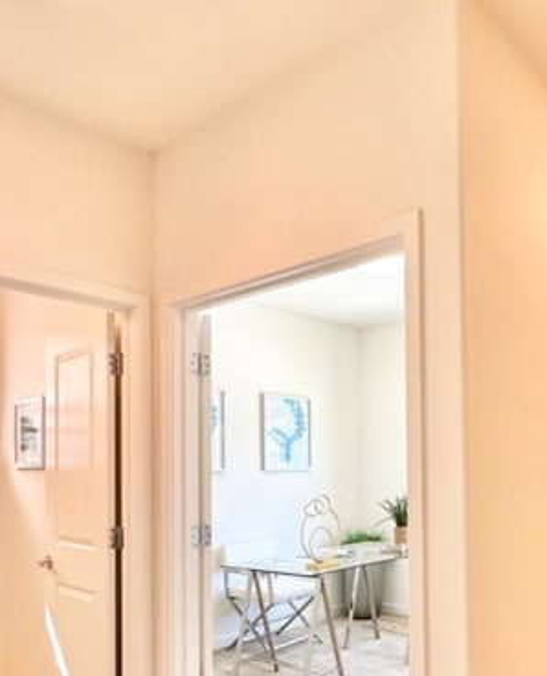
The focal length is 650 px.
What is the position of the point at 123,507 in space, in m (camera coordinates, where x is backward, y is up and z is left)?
(-2.84, -0.72, 0.60)

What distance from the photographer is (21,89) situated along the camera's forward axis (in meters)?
2.70

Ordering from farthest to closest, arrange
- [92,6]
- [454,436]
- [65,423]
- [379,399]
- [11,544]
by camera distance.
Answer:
[379,399] → [11,544] → [65,423] → [92,6] → [454,436]

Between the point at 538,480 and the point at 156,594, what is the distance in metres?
1.66

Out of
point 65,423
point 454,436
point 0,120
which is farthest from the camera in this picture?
point 65,423

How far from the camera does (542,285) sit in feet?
7.00

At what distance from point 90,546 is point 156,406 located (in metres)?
0.68

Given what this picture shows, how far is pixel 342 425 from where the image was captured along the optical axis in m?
6.04

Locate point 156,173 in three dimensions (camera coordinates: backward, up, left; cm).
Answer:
(-310, 71, 48)

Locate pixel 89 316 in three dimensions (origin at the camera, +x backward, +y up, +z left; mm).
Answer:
(-3126, 77, 788)

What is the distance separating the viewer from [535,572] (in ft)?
6.34

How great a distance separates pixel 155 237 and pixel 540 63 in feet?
5.70

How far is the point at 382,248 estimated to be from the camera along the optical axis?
2.03 metres

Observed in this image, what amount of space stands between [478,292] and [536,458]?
2.05 ft

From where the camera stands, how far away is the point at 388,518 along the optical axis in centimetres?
576

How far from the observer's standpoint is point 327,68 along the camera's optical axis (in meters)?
2.30

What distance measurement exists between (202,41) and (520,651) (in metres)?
2.22

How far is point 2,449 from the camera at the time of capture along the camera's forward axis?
4.02 metres

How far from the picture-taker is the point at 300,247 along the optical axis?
2.30 meters

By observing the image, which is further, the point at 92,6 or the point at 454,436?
the point at 92,6

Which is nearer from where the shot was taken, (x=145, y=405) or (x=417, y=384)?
(x=417, y=384)

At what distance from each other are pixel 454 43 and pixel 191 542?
210cm
